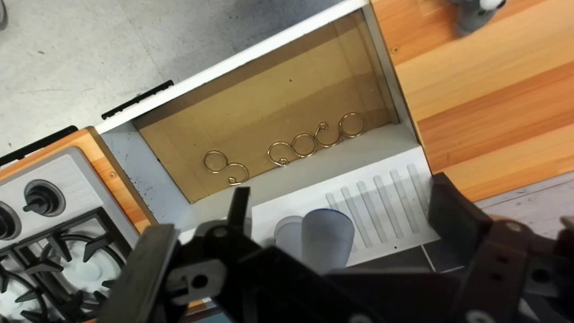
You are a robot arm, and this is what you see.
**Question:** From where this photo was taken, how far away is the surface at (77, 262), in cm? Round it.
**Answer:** roughly 41 cm

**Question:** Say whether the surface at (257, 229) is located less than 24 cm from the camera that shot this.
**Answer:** no

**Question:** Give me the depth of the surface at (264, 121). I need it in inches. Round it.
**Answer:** roughly 18 in

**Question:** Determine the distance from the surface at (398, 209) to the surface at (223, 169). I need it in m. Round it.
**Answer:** roughly 0.25 m

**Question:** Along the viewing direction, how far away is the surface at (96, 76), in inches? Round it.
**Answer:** roughly 38 in

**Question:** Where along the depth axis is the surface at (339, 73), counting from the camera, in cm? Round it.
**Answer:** roughly 41 cm

